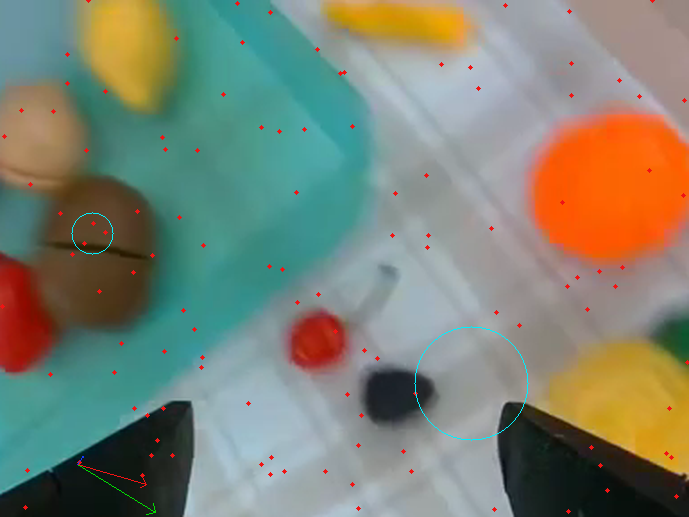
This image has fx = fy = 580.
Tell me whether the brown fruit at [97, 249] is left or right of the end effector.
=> left
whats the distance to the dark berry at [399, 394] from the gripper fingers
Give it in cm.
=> ~10.8 cm
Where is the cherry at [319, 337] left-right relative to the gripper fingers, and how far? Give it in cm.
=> left: 0.2 cm
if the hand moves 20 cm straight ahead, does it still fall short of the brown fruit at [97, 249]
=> no
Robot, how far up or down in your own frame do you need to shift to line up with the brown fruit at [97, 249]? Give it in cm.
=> up: 0.7 cm
